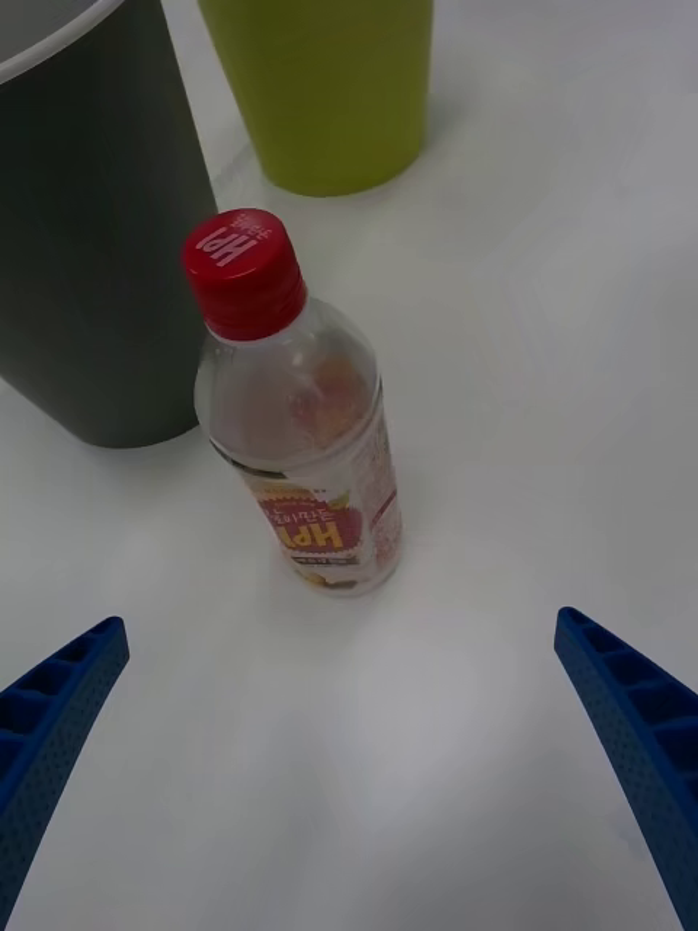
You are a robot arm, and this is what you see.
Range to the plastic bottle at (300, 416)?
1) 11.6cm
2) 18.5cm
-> 2)
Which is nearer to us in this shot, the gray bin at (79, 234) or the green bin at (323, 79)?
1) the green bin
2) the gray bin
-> 2)
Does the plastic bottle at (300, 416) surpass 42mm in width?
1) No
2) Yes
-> 2)
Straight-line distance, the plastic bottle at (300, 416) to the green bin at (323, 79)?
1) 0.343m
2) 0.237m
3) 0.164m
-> 1)
